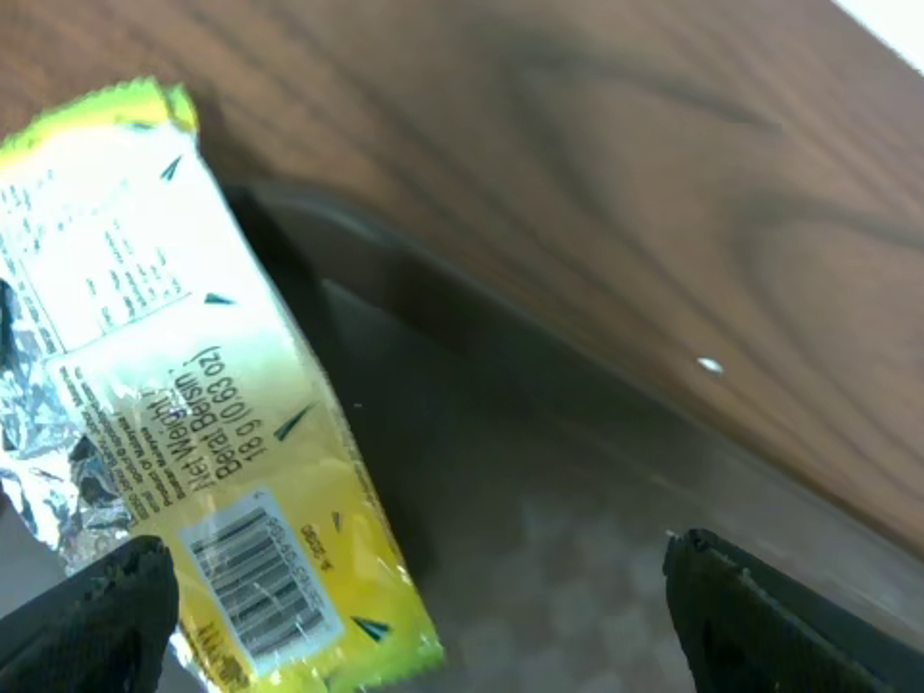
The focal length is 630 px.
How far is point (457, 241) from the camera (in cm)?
16.6
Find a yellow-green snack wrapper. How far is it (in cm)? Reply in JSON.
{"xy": [166, 378], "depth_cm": 11.0}
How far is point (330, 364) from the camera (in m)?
0.148
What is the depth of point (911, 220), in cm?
22.6
